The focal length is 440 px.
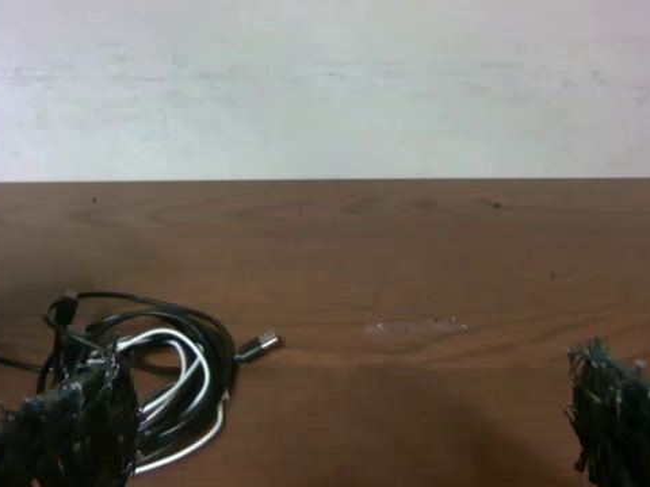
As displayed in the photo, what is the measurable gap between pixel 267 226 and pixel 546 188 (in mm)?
362

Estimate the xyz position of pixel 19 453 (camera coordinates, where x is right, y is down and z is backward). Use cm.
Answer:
(-4.6, 3.1, -6.7)

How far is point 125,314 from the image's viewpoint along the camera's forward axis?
1.207ft

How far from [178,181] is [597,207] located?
54.7 centimetres

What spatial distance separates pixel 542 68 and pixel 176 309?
0.50m

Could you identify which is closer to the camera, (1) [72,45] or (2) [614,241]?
(2) [614,241]

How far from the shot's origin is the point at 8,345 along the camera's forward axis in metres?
0.36

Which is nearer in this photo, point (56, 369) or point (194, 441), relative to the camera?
point (194, 441)

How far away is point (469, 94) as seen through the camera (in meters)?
0.54

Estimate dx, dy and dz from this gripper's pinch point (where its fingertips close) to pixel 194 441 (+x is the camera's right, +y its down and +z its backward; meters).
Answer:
(-0.086, 0.089, -0.182)

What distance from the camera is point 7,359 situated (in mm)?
350

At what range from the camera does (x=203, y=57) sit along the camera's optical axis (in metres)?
0.54

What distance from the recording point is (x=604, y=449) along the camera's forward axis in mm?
77

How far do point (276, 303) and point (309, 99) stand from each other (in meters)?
0.29

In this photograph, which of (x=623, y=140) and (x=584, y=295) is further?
(x=623, y=140)

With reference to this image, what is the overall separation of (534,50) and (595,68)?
3.21 inches

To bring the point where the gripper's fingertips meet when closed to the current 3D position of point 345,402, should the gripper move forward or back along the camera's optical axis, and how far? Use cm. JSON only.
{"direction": "forward", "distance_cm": 20.1}

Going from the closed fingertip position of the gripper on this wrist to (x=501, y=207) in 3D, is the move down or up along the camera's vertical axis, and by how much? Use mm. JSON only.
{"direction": "up", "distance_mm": 78}

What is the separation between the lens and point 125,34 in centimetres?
52.8

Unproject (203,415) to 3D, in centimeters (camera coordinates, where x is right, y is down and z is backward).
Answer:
(-7.6, 10.8, -27.8)

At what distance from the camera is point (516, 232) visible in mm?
472

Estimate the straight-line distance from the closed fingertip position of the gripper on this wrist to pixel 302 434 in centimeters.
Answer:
20.2

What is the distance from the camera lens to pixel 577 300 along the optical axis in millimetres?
367

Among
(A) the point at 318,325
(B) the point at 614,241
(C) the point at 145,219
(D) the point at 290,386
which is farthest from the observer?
(C) the point at 145,219

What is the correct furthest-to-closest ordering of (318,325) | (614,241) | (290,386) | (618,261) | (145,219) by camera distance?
(145,219) → (614,241) → (618,261) → (318,325) → (290,386)

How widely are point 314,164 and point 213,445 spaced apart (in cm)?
40.3

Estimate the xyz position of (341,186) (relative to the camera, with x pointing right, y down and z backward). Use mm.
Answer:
(23, -78, -594)
